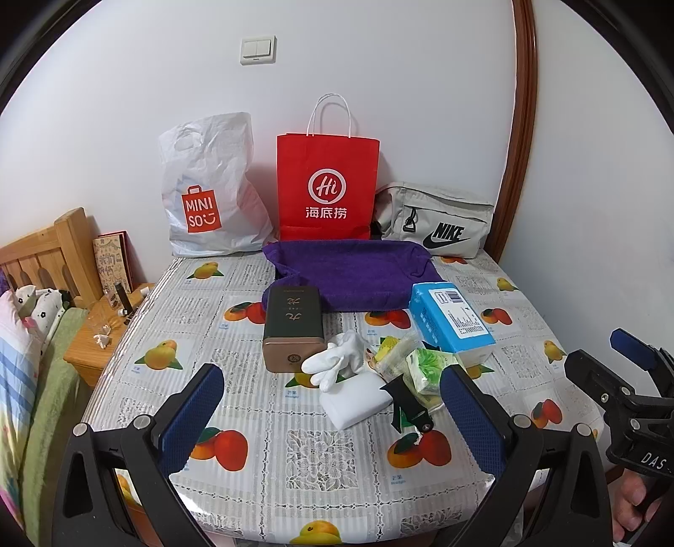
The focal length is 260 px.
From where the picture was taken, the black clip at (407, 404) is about 280 mm away.
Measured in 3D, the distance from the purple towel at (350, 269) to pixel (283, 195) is 234 mm.
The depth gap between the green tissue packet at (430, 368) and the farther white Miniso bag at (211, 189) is 177 mm.
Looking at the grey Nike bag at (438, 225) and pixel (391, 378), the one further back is the grey Nike bag at (438, 225).
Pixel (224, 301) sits 452 mm from the camera.
